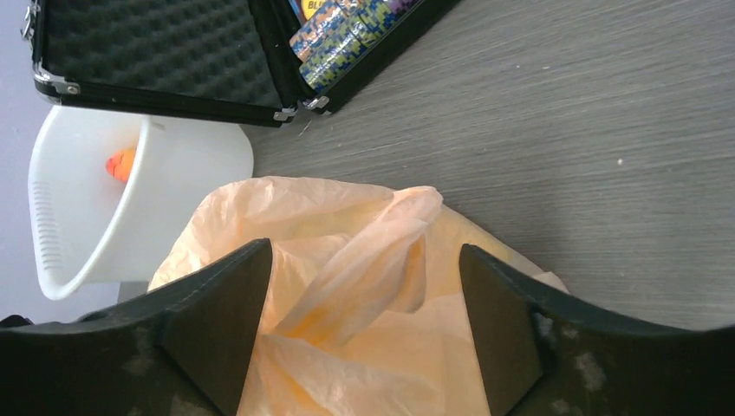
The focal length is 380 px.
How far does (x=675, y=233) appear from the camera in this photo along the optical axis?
22.1 cm

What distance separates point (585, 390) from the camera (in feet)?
0.206

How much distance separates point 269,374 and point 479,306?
76 mm

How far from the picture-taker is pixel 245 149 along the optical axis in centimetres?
45.7

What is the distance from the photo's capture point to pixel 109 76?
29.2cm

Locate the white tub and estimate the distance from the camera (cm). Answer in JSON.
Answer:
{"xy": [121, 163], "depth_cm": 58.6}

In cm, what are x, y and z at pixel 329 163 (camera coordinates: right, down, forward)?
(-4.2, -4.9, 39.7)

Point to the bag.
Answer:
[373, 260]

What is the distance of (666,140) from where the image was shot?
0.231 meters

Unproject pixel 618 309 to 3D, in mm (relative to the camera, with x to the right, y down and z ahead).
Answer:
(154, 62, 230)

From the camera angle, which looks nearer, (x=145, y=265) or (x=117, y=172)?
(x=145, y=265)

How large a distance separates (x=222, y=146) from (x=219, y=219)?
28.6cm

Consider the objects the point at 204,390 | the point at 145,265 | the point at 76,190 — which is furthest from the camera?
the point at 76,190

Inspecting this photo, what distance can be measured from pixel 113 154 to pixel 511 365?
70.2 centimetres

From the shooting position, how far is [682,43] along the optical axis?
0.236m

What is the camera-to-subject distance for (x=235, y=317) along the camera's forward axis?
0.363 ft

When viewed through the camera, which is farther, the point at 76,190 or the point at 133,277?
the point at 76,190

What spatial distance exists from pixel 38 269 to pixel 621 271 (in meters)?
0.586

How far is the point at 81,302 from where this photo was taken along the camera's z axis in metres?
0.661
